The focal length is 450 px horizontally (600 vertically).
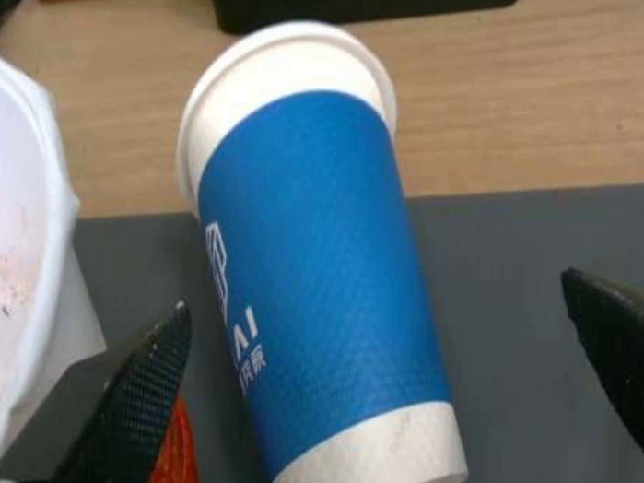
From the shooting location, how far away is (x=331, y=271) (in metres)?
0.134

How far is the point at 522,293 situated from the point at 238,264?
139mm

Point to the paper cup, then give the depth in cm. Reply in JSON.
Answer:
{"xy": [319, 293], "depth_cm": 13.1}

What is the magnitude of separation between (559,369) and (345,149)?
0.120 m

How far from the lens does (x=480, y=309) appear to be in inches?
8.17

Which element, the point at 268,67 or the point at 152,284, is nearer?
the point at 268,67

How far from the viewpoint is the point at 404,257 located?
148mm

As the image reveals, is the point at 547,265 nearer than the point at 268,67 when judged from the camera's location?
No

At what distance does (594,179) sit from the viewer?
0.818ft

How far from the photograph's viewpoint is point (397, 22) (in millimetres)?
346

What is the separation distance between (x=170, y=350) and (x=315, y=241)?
49mm

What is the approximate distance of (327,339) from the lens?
12.7cm

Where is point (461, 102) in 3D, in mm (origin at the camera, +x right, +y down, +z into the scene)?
(91, -68, 291)

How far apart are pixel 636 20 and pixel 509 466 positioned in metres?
0.303

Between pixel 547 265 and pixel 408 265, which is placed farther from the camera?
pixel 547 265

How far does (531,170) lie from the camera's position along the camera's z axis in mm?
255

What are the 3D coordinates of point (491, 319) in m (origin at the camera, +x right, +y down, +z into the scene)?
(0.078, 0.027, 0.204)

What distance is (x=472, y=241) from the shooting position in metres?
0.229
